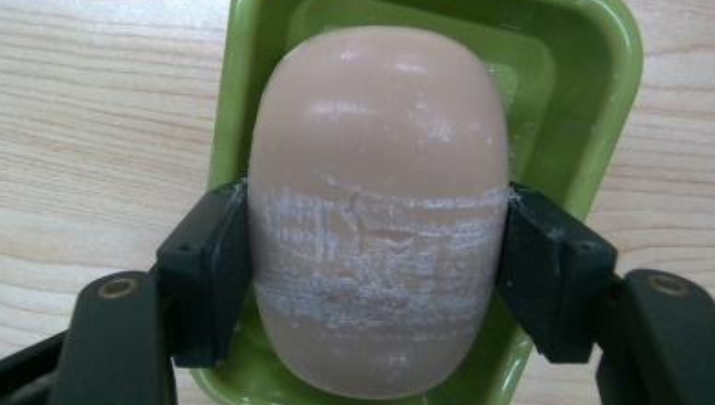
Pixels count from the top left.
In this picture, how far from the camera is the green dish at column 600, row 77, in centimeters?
9.2 cm.
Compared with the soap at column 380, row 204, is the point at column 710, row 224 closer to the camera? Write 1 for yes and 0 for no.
0
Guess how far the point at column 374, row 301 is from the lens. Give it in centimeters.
7.8 cm.
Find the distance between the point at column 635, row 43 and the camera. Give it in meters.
0.088 m.
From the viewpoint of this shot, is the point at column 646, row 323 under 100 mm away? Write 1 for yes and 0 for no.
1
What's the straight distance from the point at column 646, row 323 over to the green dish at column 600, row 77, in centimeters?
5.9 cm.
